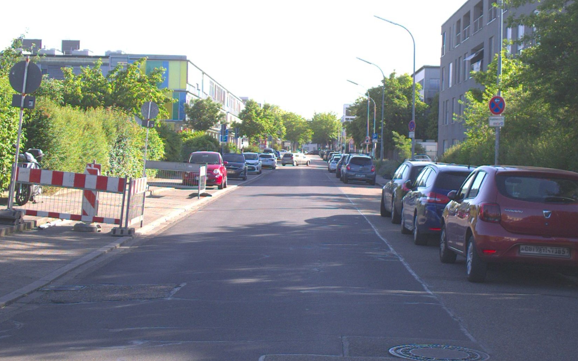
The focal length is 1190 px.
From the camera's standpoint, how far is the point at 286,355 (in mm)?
9248

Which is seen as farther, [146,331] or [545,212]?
[545,212]

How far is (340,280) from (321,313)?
10.2 ft

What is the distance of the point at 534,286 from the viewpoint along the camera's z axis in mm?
15415

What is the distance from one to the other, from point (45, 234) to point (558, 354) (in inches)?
510

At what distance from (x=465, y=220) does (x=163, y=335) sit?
7.38m

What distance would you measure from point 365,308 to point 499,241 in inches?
132

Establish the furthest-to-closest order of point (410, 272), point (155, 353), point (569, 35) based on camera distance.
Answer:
point (569, 35)
point (410, 272)
point (155, 353)

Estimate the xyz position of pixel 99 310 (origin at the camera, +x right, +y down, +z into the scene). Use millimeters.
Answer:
(-1941, 1319, 12234)

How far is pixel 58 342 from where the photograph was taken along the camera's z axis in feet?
32.7

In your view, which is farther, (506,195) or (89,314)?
(506,195)

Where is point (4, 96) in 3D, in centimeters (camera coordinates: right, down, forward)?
(-653, -192, 2729)

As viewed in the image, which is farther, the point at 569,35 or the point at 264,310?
the point at 569,35

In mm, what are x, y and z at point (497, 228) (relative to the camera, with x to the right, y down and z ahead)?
(2582, 594, 14792)

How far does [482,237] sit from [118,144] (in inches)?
1036

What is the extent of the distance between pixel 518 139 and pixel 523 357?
1183 inches

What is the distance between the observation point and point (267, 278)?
1497 cm

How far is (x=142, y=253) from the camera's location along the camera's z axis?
18.8 meters

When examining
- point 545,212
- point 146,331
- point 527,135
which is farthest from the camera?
point 527,135

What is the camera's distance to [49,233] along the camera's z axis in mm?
21416

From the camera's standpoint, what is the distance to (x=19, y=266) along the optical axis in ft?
52.0

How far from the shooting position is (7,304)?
1238 cm

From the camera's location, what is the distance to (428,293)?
45.9ft
